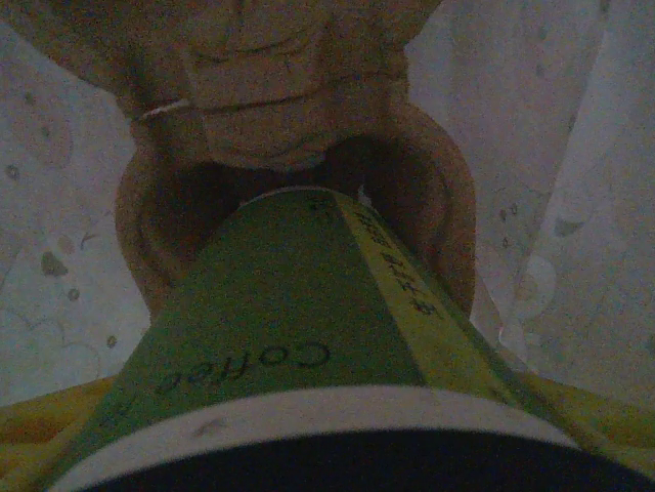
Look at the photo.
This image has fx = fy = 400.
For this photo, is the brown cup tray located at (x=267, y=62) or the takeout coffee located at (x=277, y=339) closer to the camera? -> The takeout coffee
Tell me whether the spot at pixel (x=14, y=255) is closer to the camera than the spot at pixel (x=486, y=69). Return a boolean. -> False
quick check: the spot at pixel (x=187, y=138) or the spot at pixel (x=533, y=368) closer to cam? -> The spot at pixel (x=187, y=138)
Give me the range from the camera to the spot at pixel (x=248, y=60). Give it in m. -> Around 0.128 m
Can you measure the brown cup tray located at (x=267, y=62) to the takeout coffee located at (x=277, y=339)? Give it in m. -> Around 0.100 m
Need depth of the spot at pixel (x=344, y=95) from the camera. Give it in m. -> Around 0.136 m
